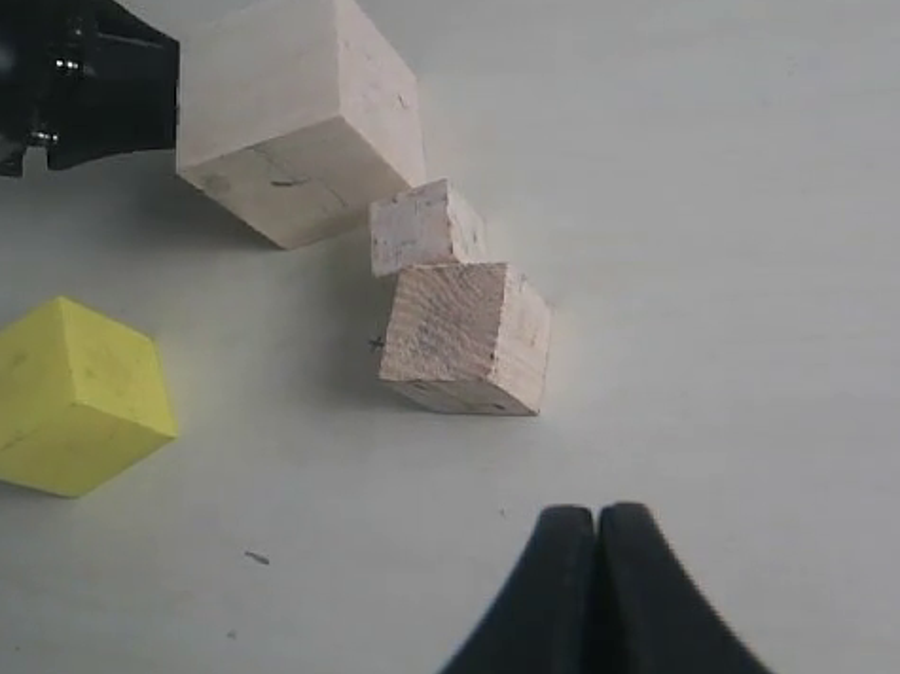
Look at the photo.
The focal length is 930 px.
Input: Taking the large cube at (76, 407) as the fixed target, in which direction, right or left, must the pale wooden cube at (298, 101) travel within the frame?
Output: left
Input: In the image, to move the pale wooden cube at (298, 101) to the large cube at (76, 407), is the direction down or up?
Output: down
